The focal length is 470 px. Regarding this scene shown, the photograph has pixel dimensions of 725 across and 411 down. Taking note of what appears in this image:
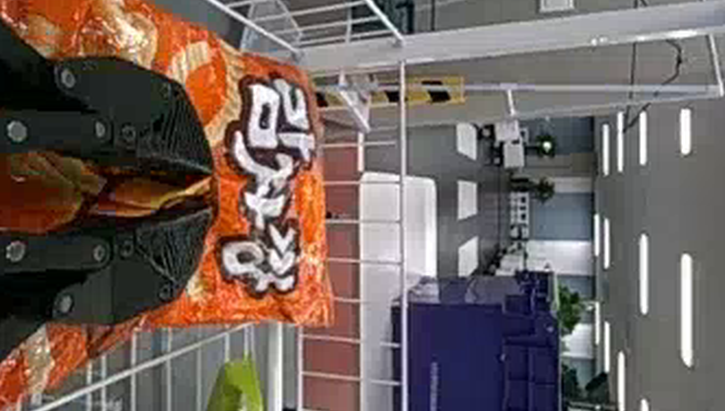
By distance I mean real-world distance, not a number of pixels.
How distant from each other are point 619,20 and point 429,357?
80.2cm

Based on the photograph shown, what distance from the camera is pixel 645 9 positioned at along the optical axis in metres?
0.26

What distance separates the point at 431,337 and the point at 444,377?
0.261 feet

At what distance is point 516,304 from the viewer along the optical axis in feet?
2.94

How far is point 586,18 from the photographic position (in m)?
0.27

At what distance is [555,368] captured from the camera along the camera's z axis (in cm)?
85.6

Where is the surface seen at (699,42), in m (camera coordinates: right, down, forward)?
(1.164, -0.562, 1.582)

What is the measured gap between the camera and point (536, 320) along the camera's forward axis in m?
0.86

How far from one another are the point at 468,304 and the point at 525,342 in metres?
0.12

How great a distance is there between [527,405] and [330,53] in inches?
31.17

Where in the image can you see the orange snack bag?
(306, 248)

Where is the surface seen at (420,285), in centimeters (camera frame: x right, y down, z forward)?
(14.4, 19.8, 118.3)

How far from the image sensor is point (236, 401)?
25.7 centimetres

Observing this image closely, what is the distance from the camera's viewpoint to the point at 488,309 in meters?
0.90

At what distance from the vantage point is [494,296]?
3.160ft
